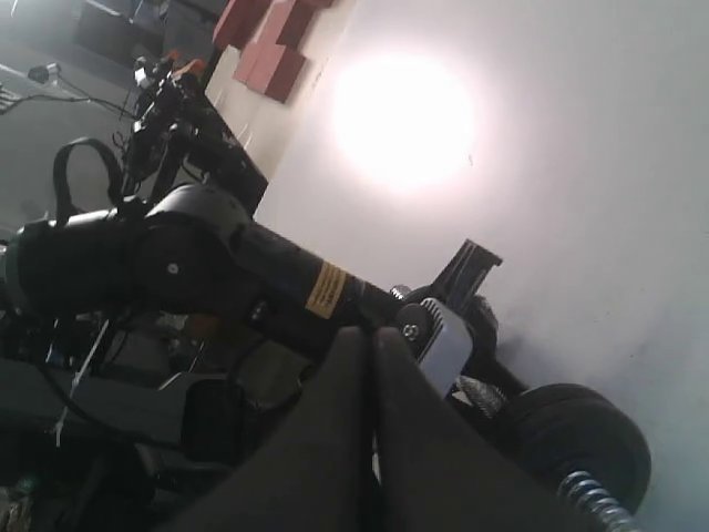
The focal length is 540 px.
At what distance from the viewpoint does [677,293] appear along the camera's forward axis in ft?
1.107

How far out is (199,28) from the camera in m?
3.354

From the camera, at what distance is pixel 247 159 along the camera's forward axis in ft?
4.343

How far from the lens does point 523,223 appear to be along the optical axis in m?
0.468

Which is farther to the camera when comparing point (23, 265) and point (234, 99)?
point (234, 99)

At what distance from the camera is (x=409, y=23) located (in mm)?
836

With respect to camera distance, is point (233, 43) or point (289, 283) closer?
point (289, 283)

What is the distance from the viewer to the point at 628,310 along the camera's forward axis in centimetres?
35.8

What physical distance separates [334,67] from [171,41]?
107.51 inches

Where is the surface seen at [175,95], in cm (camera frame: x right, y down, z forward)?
(-42.9, -35.1, 132.8)

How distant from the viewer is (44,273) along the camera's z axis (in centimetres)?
32.1

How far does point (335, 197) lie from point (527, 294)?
419 mm

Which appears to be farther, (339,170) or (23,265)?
(339,170)

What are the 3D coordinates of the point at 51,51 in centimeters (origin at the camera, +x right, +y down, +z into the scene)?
(-188.7, -118.5, 344.8)

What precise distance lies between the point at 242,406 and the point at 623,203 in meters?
0.380

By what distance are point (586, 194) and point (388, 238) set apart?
0.255m

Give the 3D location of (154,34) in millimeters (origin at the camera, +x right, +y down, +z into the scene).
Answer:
(-1304, -1352, 3616)

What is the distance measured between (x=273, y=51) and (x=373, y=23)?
1.348ft

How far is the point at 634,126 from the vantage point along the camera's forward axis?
1.361 ft

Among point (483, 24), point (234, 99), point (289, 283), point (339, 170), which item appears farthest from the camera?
point (234, 99)

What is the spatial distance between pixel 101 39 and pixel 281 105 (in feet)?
9.567

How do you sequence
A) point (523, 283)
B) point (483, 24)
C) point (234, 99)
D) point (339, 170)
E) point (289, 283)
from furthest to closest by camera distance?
point (234, 99) → point (339, 170) → point (483, 24) → point (523, 283) → point (289, 283)

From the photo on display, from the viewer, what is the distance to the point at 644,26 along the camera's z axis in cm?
44.8
